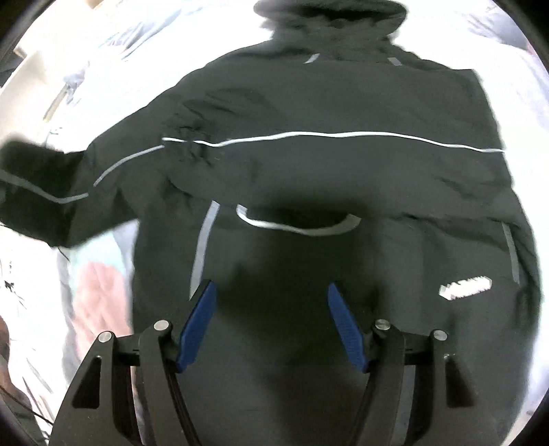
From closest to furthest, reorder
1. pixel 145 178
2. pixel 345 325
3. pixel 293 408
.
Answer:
pixel 345 325 < pixel 293 408 < pixel 145 178

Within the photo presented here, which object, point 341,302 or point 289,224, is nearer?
point 341,302

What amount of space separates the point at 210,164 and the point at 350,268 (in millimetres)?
169

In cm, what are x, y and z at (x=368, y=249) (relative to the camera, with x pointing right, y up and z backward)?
(8.3, -1.7, -17.1)

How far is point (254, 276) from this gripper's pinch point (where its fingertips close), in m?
0.056

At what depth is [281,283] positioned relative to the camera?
17.7 centimetres

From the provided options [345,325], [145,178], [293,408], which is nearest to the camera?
[345,325]

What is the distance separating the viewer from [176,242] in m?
0.205

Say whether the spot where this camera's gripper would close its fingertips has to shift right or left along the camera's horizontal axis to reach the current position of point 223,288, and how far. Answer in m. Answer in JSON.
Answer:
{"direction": "left", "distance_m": 0.046}

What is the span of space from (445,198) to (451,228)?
3.1 centimetres

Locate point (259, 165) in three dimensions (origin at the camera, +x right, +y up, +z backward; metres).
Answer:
(-0.013, 0.061, -0.195)

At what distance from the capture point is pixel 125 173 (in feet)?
0.798

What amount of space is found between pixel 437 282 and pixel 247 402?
21.4cm

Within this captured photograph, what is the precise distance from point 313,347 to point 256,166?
171mm

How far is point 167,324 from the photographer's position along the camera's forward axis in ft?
0.244

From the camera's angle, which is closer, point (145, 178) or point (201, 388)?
point (201, 388)

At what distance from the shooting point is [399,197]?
16.6 cm

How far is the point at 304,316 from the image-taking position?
16.7 centimetres

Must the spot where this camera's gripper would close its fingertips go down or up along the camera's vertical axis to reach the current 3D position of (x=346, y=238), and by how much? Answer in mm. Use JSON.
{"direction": "up", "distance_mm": 29}

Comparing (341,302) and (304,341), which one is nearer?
(341,302)

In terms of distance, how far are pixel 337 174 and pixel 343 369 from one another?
0.174m

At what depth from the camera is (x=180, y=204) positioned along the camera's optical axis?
21.5cm

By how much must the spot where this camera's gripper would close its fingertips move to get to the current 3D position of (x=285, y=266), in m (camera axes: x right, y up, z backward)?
(0.010, 0.005, -0.051)

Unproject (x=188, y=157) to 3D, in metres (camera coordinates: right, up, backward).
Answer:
(-0.094, 0.081, -0.216)

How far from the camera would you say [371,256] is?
169 mm

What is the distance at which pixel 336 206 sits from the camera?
7.13 inches

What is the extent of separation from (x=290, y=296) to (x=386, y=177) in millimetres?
135
